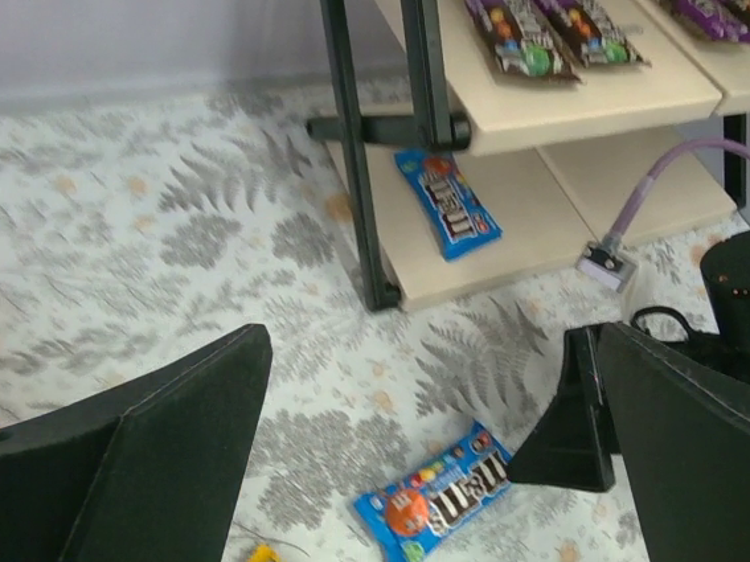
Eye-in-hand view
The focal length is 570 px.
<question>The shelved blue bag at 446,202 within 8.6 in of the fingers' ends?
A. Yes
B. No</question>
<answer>B</answer>
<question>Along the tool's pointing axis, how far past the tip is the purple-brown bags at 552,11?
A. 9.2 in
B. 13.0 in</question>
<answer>B</answer>
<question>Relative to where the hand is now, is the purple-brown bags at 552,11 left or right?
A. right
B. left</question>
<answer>A</answer>
